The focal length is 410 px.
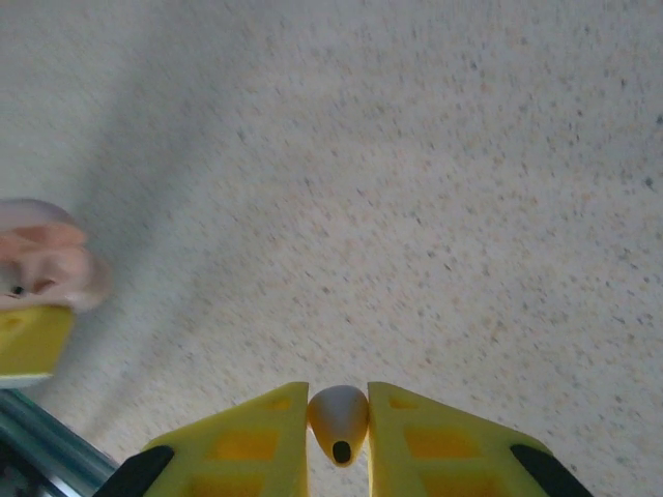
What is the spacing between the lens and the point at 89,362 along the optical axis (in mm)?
352

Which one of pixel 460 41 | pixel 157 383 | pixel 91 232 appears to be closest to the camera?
pixel 460 41

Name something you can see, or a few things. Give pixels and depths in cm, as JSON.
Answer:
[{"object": "held earbud", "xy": [339, 419], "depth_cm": 8.2}]

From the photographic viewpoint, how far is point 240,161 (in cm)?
30.2

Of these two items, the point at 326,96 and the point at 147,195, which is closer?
the point at 326,96

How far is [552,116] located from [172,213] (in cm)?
27.5

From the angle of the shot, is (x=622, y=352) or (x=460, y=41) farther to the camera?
(x=460, y=41)

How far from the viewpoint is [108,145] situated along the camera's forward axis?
1.212 ft

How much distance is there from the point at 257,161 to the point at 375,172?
3.64 inches

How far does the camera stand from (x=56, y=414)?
1.191 ft

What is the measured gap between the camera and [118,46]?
1.240ft

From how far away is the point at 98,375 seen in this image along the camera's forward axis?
345mm

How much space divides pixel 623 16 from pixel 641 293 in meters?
0.142

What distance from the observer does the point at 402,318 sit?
240 millimetres

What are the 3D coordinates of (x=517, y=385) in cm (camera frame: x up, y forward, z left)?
(-7.0, 21.1, -9.7)

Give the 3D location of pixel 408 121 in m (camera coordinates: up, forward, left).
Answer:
(0.081, 0.250, -0.047)

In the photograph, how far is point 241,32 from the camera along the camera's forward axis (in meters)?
0.315

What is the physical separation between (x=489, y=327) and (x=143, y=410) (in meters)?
0.270
